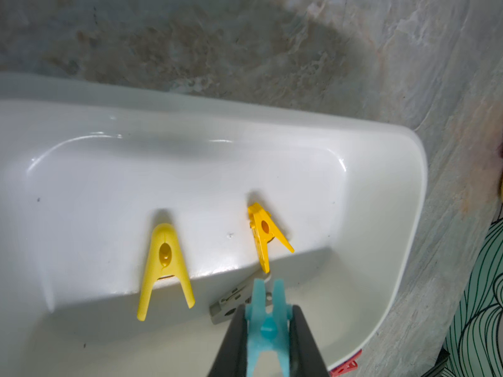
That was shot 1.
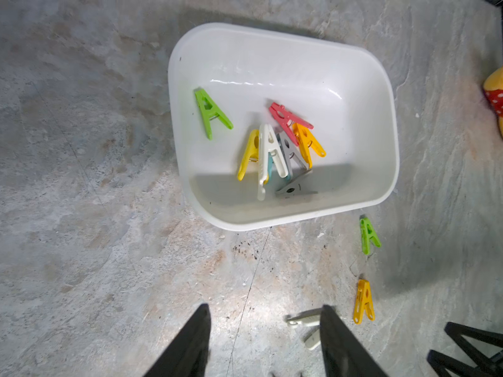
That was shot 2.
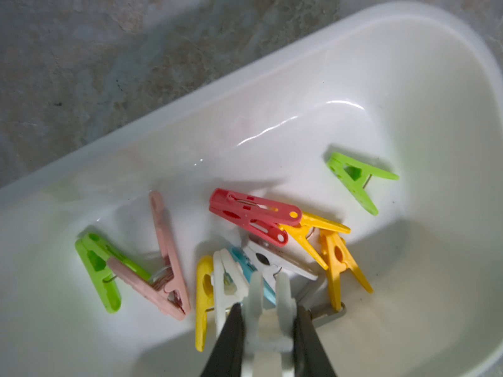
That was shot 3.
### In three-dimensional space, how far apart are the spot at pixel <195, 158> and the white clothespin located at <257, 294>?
Around 8.8 cm.

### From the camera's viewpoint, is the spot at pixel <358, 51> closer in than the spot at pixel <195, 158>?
yes

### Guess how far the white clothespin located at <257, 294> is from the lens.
Somewhere near 8.5 cm.

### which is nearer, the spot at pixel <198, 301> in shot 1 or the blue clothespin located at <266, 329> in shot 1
That's the blue clothespin located at <266, 329> in shot 1.

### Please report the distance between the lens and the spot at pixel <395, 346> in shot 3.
11.6 cm or so.

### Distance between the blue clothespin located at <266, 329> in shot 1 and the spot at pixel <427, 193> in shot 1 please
roughly 29.5 cm

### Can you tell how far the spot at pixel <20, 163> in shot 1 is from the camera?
10.6 cm from the camera.

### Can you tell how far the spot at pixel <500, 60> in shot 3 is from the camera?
14.1 cm from the camera.

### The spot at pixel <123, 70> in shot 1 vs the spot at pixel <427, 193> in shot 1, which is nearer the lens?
the spot at pixel <123, 70> in shot 1

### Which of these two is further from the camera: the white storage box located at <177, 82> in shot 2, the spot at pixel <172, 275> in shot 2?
That would be the spot at pixel <172, 275> in shot 2.

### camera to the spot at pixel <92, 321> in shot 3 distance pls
The depth is 15.0 cm.

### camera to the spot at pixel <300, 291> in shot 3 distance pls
Looks like 15.4 cm.

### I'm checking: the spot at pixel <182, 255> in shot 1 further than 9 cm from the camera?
yes

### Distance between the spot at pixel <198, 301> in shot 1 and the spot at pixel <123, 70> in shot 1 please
Roughly 15.0 cm.

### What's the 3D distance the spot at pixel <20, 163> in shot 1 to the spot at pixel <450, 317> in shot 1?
It's about 70.0 cm.

